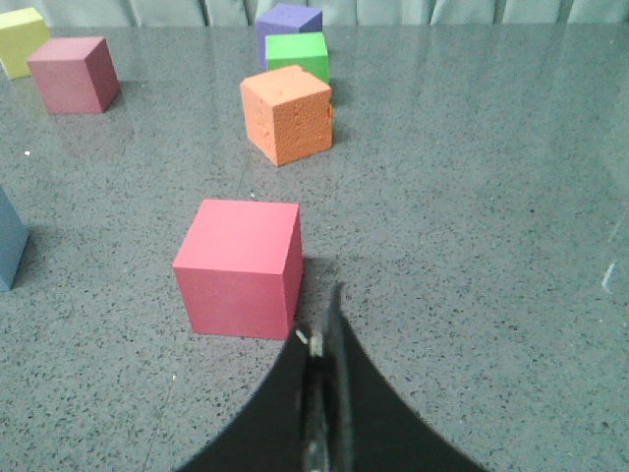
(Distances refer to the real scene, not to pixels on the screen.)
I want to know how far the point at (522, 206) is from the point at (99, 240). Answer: Approximately 13.0 in
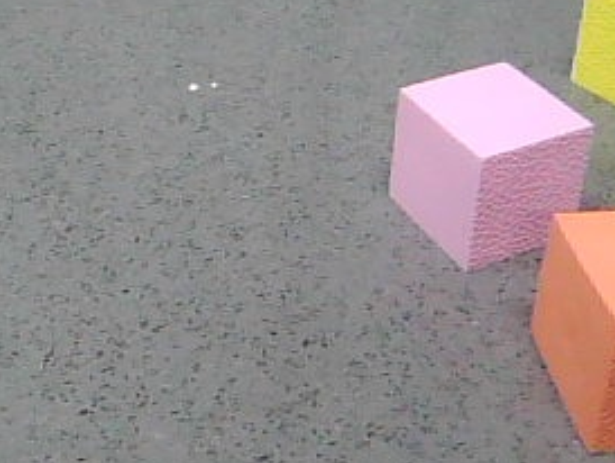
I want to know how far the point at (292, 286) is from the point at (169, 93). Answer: Approximately 6.7 in
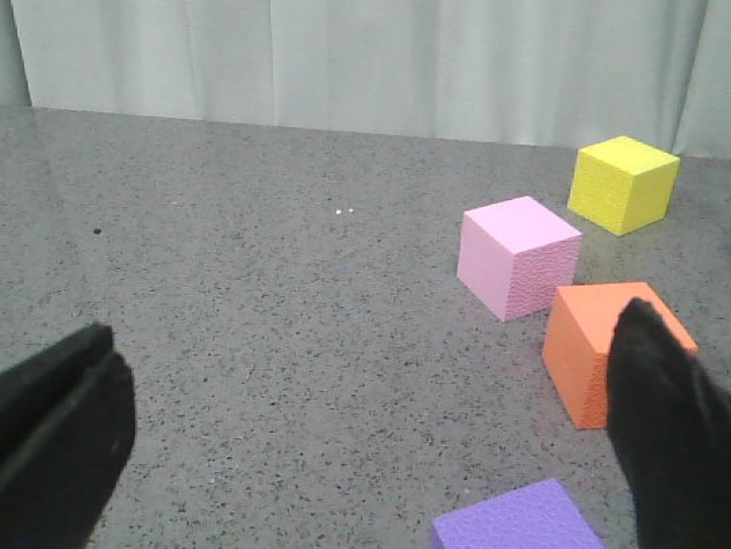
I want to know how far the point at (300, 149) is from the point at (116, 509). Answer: Approximately 17.3 in
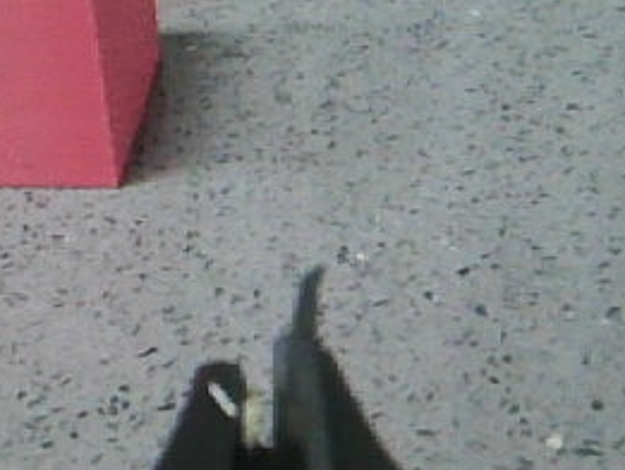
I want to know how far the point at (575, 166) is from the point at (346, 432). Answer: Approximately 6.8 in
